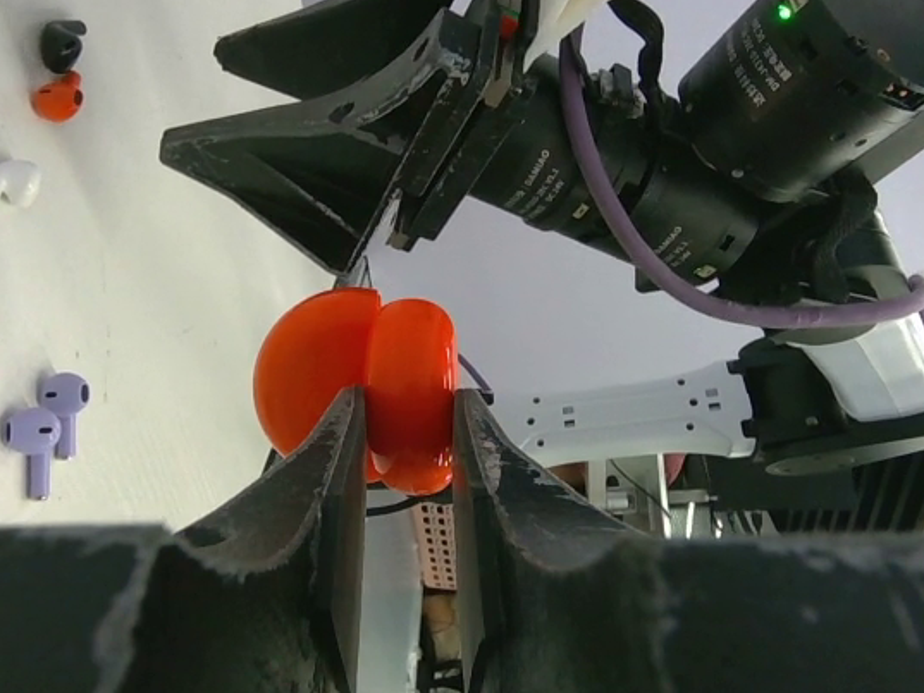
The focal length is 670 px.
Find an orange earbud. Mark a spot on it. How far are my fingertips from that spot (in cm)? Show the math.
Where the fingertips would meet: at (409, 396), depth ≈ 14.9 cm
Orange earbud: at (55, 100), depth ≈ 24.4 cm
Forward = object depth − fingertip depth = 24.4 − 14.9 = 9.5 cm
Right of the fingertips ≈ -13.1 cm
Down from the fingertips ≈ -9.6 cm
Straight-line distance = √(forward² + right² + down²) = √(9.5² + (-13.1)² + (-9.6)²) = 18.8 cm
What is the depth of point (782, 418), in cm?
45.6
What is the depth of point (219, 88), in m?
0.417
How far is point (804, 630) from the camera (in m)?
0.031
